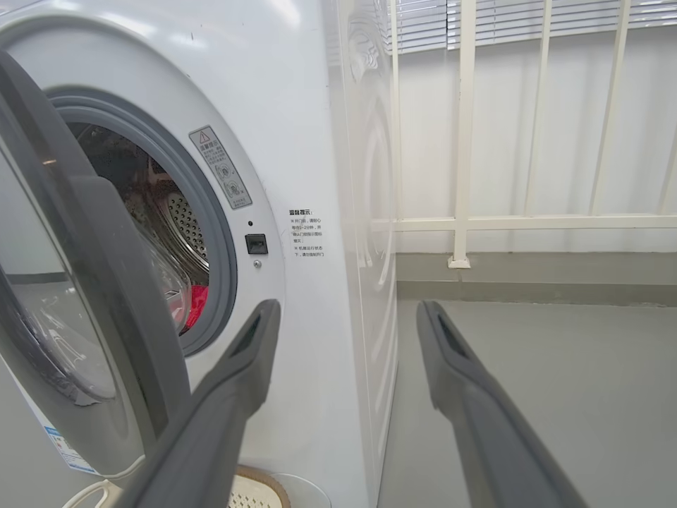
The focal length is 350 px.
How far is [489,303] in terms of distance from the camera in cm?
116.7

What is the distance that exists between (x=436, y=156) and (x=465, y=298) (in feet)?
1.712

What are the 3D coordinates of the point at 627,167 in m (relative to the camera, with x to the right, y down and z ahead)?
(0.951, -0.285, 1.136)

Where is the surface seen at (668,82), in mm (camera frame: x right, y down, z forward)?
(1003, -523, 1043)

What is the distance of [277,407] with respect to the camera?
426mm

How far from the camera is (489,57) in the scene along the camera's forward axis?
1.161m

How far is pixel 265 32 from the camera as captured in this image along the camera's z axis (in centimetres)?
28.5

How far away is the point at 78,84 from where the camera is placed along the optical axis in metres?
0.359

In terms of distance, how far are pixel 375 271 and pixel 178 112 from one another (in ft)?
1.022

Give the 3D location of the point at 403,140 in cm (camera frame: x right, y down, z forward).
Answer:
(23.2, -40.9, 129.0)

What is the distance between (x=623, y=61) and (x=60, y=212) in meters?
1.461

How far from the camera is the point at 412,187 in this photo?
52.40 inches

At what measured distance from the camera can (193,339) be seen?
1.455 feet

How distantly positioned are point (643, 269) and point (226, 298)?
1348 mm

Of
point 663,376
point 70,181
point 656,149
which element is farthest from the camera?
point 656,149

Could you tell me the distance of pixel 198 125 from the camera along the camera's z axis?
34.4cm

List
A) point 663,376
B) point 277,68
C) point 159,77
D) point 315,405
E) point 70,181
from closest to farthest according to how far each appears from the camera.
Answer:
point 70,181 < point 277,68 < point 159,77 < point 315,405 < point 663,376

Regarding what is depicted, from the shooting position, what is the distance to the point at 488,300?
46.03 inches

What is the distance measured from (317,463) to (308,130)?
0.418m

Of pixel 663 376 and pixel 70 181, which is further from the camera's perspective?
pixel 663 376

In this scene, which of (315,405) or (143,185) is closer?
(315,405)

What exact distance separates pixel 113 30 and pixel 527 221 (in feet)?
4.046

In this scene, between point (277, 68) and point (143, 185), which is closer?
point (277, 68)
